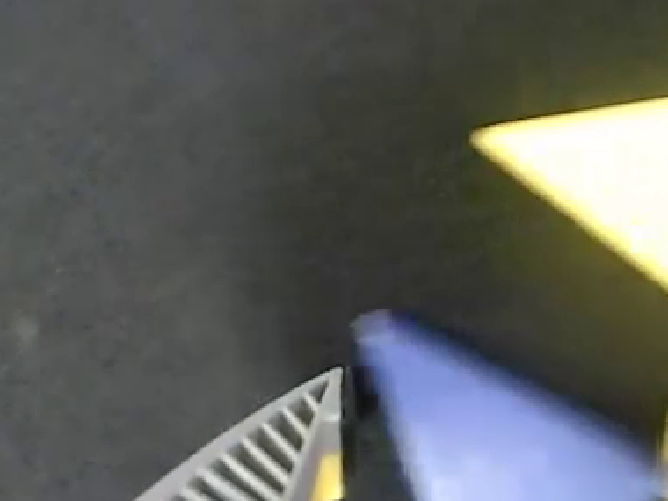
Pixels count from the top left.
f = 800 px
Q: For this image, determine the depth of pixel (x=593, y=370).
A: 100 mm
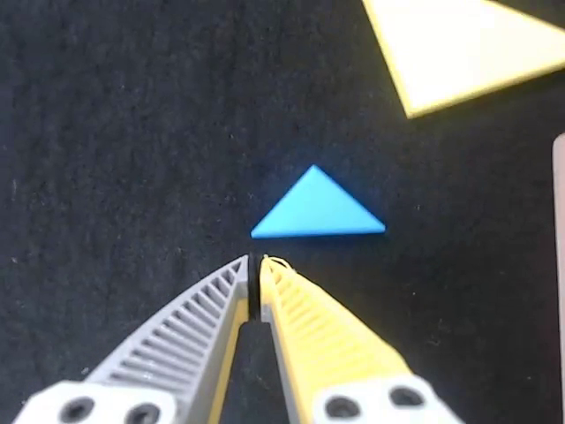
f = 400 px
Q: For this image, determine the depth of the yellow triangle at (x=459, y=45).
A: 154 mm
